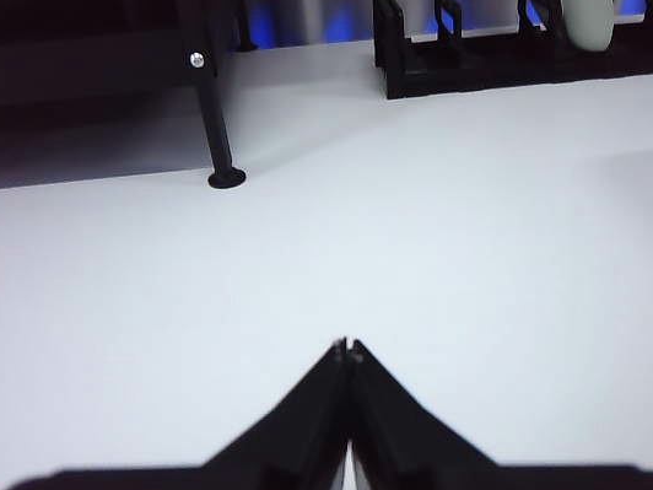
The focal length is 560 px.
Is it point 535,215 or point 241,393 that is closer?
point 241,393

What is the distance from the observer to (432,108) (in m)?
0.509

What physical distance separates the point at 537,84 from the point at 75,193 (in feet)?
1.387

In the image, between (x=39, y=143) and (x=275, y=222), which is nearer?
(x=275, y=222)

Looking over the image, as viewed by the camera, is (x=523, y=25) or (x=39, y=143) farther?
(x=523, y=25)

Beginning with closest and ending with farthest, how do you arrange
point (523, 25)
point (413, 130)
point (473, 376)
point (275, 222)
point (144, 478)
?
1. point (144, 478)
2. point (473, 376)
3. point (275, 222)
4. point (413, 130)
5. point (523, 25)

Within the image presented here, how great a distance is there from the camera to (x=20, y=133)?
53.6cm

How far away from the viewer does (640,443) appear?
8.50 inches

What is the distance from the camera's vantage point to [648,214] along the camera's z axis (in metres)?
0.341

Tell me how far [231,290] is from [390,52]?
30.9cm

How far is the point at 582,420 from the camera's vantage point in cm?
22.7

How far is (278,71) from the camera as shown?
63.0 cm

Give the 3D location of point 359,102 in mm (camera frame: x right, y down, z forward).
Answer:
(31, -137, 536)

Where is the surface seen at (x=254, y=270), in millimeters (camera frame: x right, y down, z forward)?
(-42, 15, 331)

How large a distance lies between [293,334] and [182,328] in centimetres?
6.0

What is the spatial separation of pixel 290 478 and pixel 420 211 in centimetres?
31.2

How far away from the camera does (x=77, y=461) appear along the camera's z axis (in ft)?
0.775

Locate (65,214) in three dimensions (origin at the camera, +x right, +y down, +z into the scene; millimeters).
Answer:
(-185, -22, 406)

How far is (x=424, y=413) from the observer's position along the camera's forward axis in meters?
0.093

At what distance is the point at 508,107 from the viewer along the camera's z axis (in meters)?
0.497

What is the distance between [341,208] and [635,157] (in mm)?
219

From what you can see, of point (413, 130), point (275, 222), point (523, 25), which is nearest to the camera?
point (275, 222)
